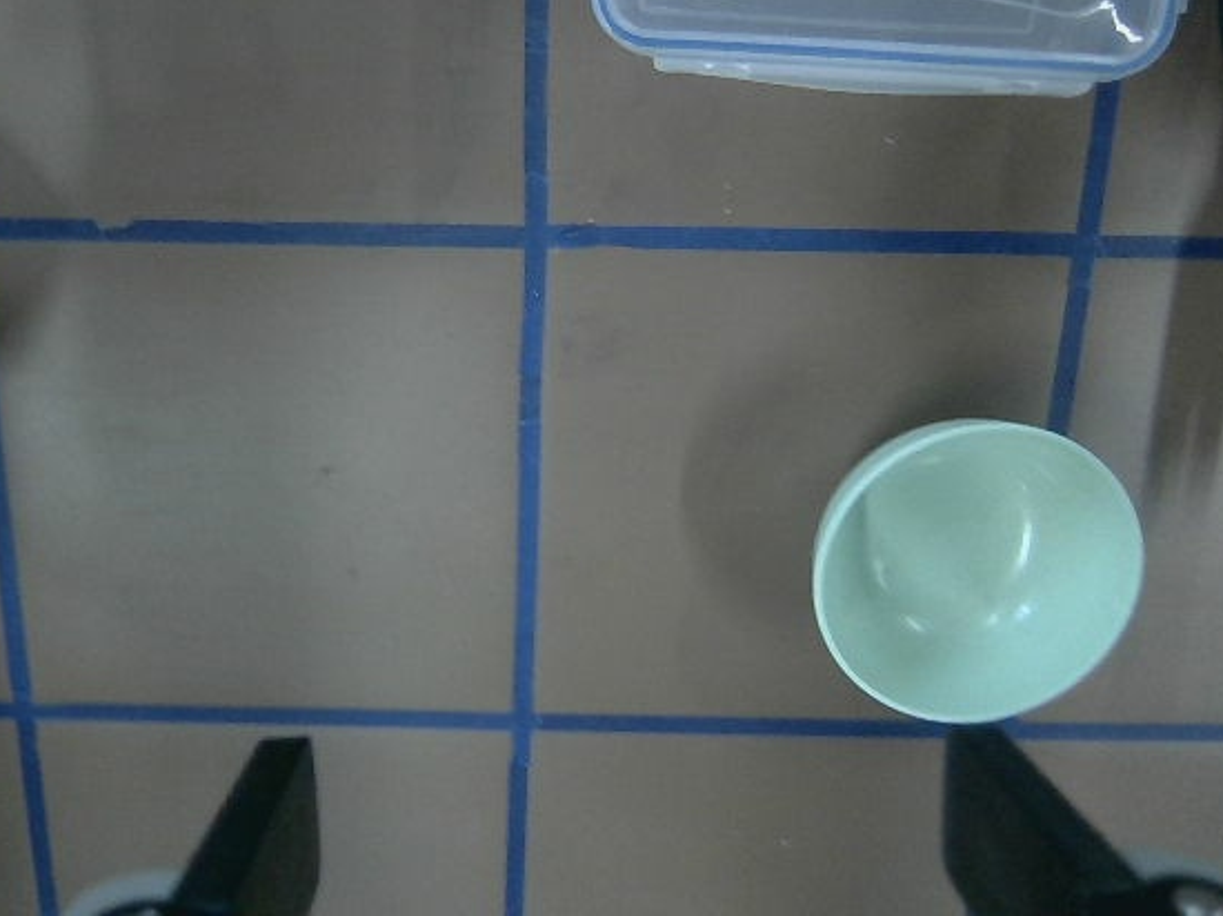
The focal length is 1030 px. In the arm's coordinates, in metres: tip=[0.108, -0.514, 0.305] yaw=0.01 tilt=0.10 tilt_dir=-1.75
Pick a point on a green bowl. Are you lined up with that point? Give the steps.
Green bowl: pixel (979, 550)
Going straight down, the gripper lands at: (587, 382)
Error right in the image ≈ 0.180 m
Error up in the image ≈ -0.083 m
Image right, in the arm's axes = (cos(yaw), sin(yaw)) = (cos(0.01), sin(0.01)) = (1.000, 0.010)
Image up, in the arm's axes = (-sin(yaw), cos(yaw)) = (-0.010, 1.000)
Move = error right * image right + error up * image up = 0.180 * (1.000, 0.010) + (-0.083) * (-0.010, 1.000) = (0.181, -0.081) m
Goal = tip + move = (0.108, -0.514) + (0.181, -0.081) = (0.289, -0.595) m
Distance to move = sqrt(0.181^2 + (-0.081)^2) = 0.198 m
Lined up (within 0.02 m)? 0.198 >= 0.02, so no
